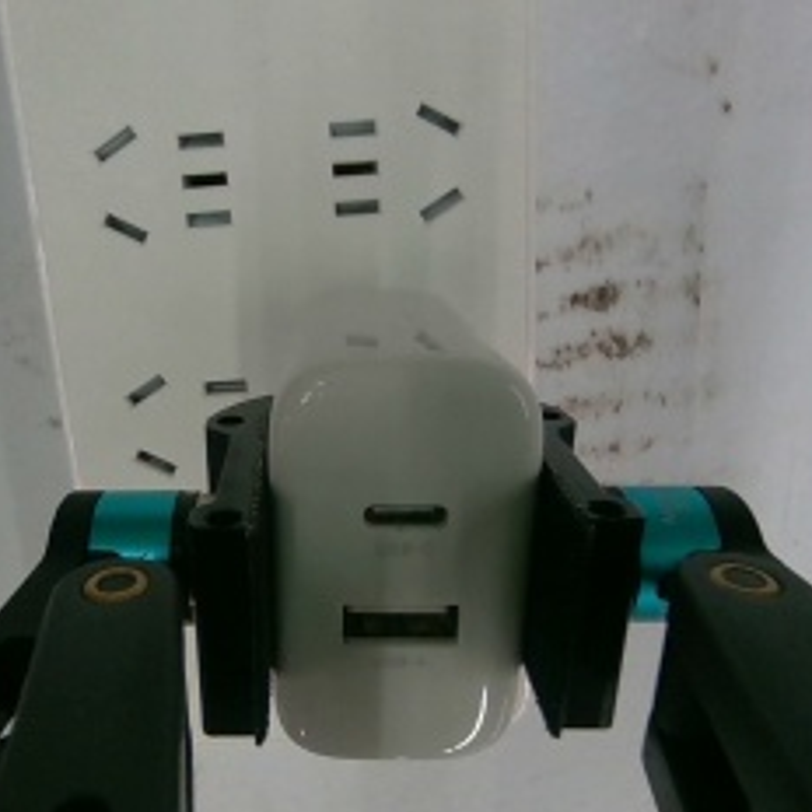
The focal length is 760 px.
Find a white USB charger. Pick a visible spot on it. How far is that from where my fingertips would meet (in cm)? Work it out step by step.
Where the fingertips would meet: pixel (363, 463), depth ≈ 11.2 cm
White USB charger: pixel (407, 561), depth ≈ 8.8 cm
Forward = object depth − fingertip depth = 8.8 − 11.2 = -2.4 cm
Right of the fingertips ≈ 0.3 cm
Down from the fingertips ≈ 1.0 cm
Distance = √(forward² + right² + down²) = √((-2.4)² + 0.3² + 1.0²) = 2.6 cm
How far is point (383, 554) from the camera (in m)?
0.088
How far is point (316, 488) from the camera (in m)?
0.086
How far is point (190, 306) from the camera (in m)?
0.132
